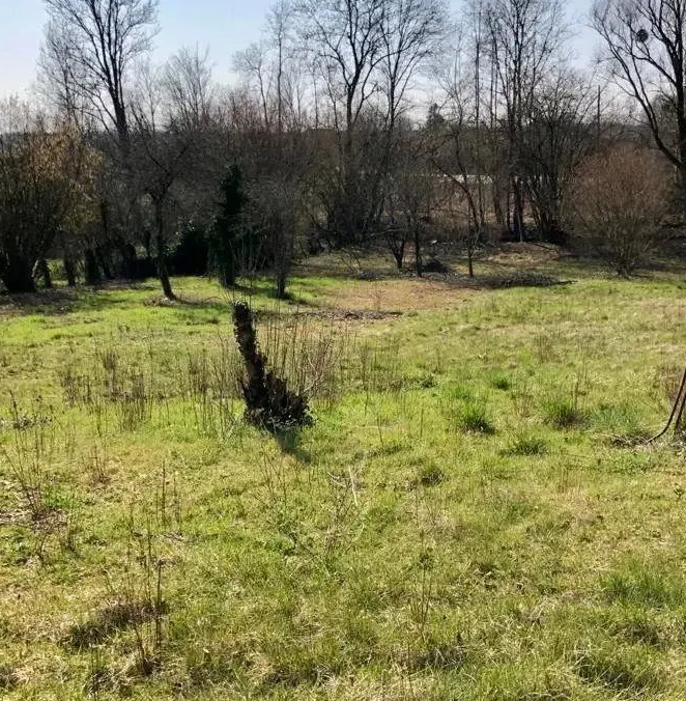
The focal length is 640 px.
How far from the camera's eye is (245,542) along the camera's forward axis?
4145 mm

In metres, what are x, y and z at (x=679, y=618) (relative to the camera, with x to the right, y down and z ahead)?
(1.67, 1.33, 3.10)

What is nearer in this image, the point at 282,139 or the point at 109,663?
the point at 109,663

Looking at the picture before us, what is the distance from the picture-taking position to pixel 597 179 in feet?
82.4

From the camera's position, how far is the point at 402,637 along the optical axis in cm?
308

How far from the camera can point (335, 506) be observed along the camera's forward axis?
4657 mm

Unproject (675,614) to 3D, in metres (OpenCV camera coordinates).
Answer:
(1.67, 1.32, 3.13)

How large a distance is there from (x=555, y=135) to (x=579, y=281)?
14.8 m

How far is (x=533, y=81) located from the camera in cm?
3743

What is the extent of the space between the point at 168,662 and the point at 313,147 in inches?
1408

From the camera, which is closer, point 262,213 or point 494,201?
point 262,213

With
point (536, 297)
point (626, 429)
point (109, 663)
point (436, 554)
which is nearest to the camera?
point (109, 663)

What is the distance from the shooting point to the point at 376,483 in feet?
16.9

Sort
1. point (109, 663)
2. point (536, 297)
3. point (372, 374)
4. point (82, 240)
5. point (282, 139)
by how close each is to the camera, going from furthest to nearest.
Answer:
point (282, 139) → point (82, 240) → point (536, 297) → point (372, 374) → point (109, 663)

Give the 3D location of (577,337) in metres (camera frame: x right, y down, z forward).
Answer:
(4.60, -0.25, 12.43)

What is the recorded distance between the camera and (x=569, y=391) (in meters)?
7.78

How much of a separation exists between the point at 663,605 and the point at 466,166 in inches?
1506

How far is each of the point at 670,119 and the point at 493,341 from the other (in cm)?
3156

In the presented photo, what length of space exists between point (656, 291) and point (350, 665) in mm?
20084

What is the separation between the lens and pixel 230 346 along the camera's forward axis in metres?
11.8

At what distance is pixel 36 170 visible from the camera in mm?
20488

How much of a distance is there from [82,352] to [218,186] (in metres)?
13.7

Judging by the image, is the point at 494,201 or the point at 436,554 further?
the point at 494,201
